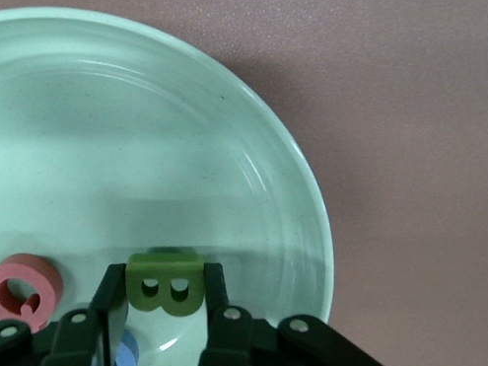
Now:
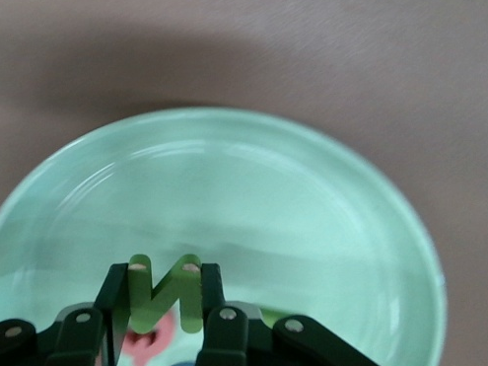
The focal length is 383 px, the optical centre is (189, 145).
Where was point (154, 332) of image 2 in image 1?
[36, 295]
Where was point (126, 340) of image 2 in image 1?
[9, 310]
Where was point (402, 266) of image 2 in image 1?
[271, 156]
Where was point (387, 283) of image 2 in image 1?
[269, 183]
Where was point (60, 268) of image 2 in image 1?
out of view
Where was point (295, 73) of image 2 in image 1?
out of view
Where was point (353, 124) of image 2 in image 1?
[183, 11]
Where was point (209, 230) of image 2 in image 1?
[63, 167]
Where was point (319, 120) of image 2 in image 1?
[145, 15]
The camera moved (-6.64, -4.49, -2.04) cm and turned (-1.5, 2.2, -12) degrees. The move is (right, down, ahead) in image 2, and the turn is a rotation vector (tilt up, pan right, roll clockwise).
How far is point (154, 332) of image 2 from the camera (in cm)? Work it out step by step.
Match in image 1: (36, 295)
Lens distortion: small
Without the rotation = (36, 295) rotated by (1.5, -2.2, 12) degrees = (-7, 249)
Parallax in x = -7 - 154 = -161 px
Pixels from centre = -7 - 189 = -196 px
Depth = (focal length × move right - pixels from centre × move ahead) / parallax = (383 × (-6.64) - (-196) × (-2.04)) / (-161) = (-2543.12 - 399.84) / (-161) = -2942.96 / (-161) = 18.3 cm
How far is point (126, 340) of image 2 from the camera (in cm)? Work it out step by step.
Match in image 1: (9, 310)
Lens distortion: small
Without the rotation = (9, 310) rotated by (1.5, -2.2, 12) degrees = (-37, 259)
Parallax in x = -37 - 126 = -163 px
Pixels from centre = -37 - 189 = -226 px
Depth = (focal length × move right - pixels from centre × move ahead) / parallax = (383 × (-6.64) - (-226) × (-2.04)) / (-163) = (-2543.12 - 461.04) / (-163) = -3004.16 / (-163) = 18.4 cm
